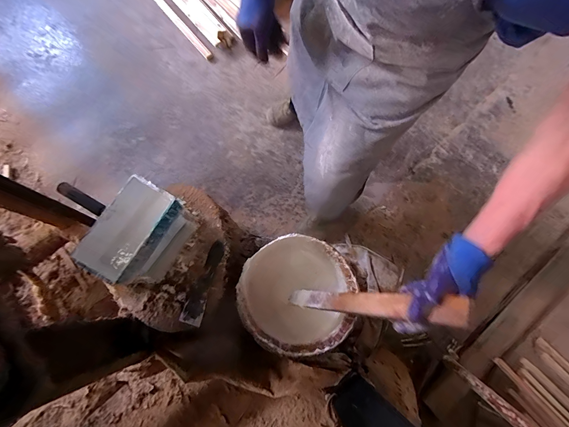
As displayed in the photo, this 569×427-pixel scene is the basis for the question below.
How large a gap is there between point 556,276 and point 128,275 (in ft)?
4.797

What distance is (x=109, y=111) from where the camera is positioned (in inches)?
52.61

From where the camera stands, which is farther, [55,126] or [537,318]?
[55,126]

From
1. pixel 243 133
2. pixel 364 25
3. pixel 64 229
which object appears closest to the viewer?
pixel 364 25

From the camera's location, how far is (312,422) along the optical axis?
0.970 m

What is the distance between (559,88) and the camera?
1367 millimetres

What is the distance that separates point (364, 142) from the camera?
1.855 feet

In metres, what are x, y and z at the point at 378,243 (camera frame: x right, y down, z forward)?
(0.381, 0.122, 1.135)

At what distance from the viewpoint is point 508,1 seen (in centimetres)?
22.0

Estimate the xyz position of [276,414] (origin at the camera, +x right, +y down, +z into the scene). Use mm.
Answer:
(-26, 703, 984)

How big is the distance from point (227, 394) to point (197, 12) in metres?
1.744

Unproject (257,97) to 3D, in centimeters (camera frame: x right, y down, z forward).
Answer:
(-12.8, -56.0, 134.8)

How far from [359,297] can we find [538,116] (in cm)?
148.0

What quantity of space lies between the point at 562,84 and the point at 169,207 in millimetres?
1881

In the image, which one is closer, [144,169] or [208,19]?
[144,169]

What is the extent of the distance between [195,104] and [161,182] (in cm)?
42.6

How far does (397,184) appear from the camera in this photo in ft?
3.993

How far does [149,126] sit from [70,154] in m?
0.369

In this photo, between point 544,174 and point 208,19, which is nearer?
point 544,174

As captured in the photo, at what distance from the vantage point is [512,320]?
101.6 cm

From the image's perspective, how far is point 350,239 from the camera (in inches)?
44.51

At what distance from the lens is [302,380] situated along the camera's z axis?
787mm

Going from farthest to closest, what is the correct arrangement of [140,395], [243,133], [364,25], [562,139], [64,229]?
[243,133]
[140,395]
[64,229]
[364,25]
[562,139]
